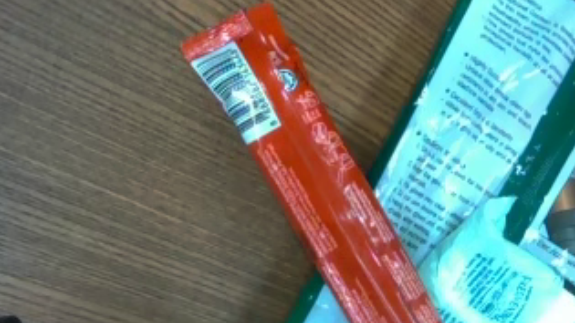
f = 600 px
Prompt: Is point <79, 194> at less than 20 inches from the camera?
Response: yep

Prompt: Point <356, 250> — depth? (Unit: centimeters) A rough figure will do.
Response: Approximately 19 centimeters.

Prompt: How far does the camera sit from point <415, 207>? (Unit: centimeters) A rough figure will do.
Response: Roughly 21 centimeters.

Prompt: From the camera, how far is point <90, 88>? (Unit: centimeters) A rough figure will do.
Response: I'd estimate 19 centimeters.

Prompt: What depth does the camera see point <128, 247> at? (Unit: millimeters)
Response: About 198 millimeters from the camera.

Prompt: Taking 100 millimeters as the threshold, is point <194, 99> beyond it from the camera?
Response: yep

